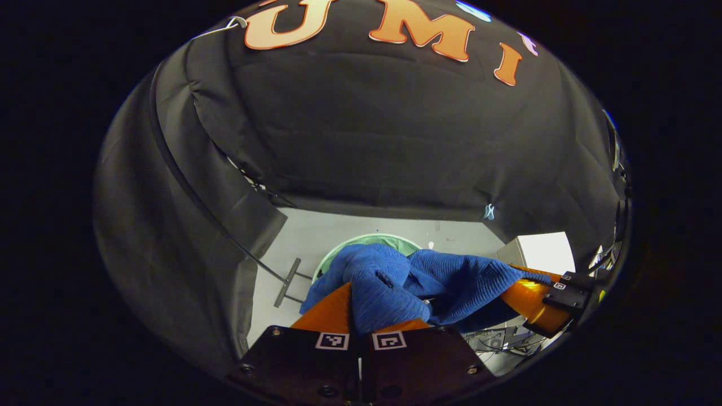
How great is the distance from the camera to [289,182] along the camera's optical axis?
88.1 centimetres

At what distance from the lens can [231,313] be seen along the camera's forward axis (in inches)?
24.34

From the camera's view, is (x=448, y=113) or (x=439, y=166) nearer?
(x=448, y=113)

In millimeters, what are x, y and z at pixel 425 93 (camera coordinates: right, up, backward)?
(226, 427, -479)

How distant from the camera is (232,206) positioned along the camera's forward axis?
804mm

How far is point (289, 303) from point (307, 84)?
3.723 ft

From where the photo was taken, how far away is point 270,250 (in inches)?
41.59

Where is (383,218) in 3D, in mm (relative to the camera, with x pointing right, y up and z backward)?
(154, -109, -1161)

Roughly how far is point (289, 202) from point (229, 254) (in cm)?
52.1

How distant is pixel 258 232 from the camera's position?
1.046m

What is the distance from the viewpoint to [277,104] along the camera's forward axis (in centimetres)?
49.5

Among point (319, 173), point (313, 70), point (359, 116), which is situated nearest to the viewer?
point (313, 70)

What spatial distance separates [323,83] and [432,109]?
0.395 meters

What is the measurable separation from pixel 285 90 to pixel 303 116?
0.140 meters

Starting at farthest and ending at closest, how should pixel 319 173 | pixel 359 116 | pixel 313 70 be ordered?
pixel 319 173, pixel 359 116, pixel 313 70

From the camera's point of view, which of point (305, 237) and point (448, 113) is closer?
point (448, 113)

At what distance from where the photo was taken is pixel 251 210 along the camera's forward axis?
36.45 inches

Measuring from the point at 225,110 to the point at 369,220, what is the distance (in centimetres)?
104.7

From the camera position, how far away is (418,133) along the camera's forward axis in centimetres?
62.9

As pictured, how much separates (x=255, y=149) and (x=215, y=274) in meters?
0.746

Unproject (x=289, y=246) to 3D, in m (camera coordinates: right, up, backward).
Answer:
(-0.454, -0.314, -1.070)

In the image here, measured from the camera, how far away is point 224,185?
70.4 centimetres

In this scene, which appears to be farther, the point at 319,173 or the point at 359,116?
the point at 319,173
